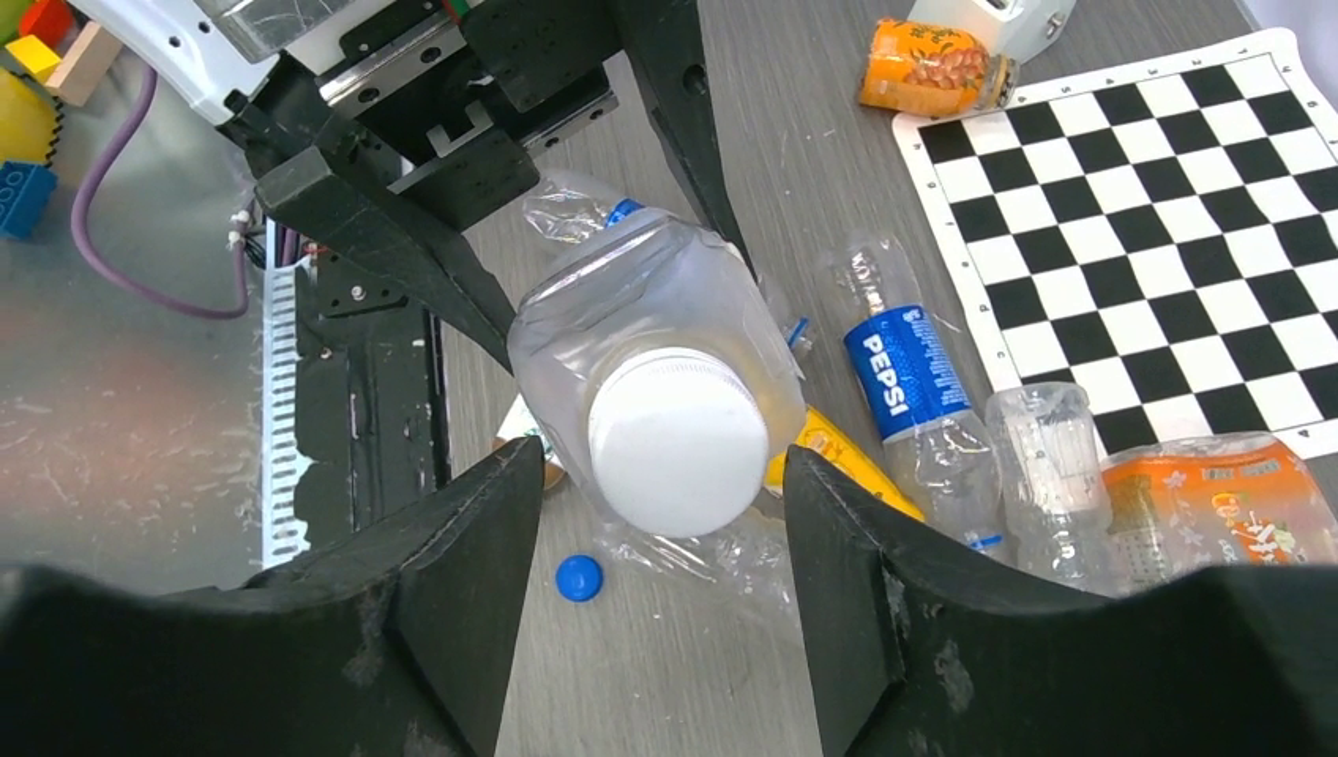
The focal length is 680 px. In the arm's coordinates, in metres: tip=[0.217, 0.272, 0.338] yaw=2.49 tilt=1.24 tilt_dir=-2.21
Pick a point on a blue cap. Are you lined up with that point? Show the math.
Blue cap: at (578, 571)
Spot straight below the gripper: (658, 457)
Gap right in the image ≈ -0.072 m
Gap up in the image ≈ 0.003 m
Image right, in the arm's axes = (cos(yaw), sin(yaw)) = (cos(2.49), sin(2.49)) = (-0.795, 0.606)
Image up, in the arm's axes = (-sin(yaw), cos(yaw)) = (-0.606, -0.795)
Move = gap right × image right + gap up × image up = -0.072 × (-0.795, 0.606) + 0.003 × (-0.606, -0.795) = (0.055, -0.046) m
New position = tip + move = (0.217, 0.272) + (0.055, -0.046) = (0.272, 0.226) m
Distance to move = √(0.055² + (-0.046)²) = 0.072 m
Lined up (within 0.02 m)? 0.072 ≥ 0.02, so no
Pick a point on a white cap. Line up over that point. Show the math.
White cap: at (676, 417)
Spot straight below the gripper: (658, 457)
Gap right in the image ≈ 0.004 m
Gap up in the image ≈ 0.008 m
Image right, in the arm's axes = (cos(yaw), sin(yaw)) = (cos(2.49), sin(2.49)) = (-0.795, 0.606)
Image up, in the arm's axes = (-sin(yaw), cos(yaw)) = (-0.606, -0.795)
Move = gap right × image right + gap up × image up = 0.004 × (-0.795, 0.606) + 0.008 × (-0.606, -0.795) = (-0.008, -0.004) m
New position = tip + move = (0.217, 0.272) + (-0.008, -0.004) = (0.209, 0.268) m
Distance to move = √((-0.008)² + (-0.004)²) = 0.009 m
Lined up before moving (within 0.02 m)? 0.009 < 0.02, so yes
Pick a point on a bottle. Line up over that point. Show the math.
Bottle: at (936, 442)
Spot straight below the gripper: (658, 457)
Gap right in the image ≈ 0.155 m
Gap up in the image ≈ 0.077 m
Image right, in the arm's axes = (cos(yaw), sin(yaw)) = (cos(2.49), sin(2.49)) = (-0.795, 0.606)
Image up, in the arm's axes = (-sin(yaw), cos(yaw)) = (-0.606, -0.795)
Move = gap right × image right + gap up × image up = 0.155 × (-0.795, 0.606) + 0.077 × (-0.606, -0.795) = (-0.170, 0.033) m
New position = tip + move = (0.217, 0.272) + (-0.170, 0.033) = (0.047, 0.305) m
Distance to move = √((-0.170)² + 0.033²) = 0.173 m
Lined up before moving (within 0.02 m)? 0.173 ≥ 0.02, so no
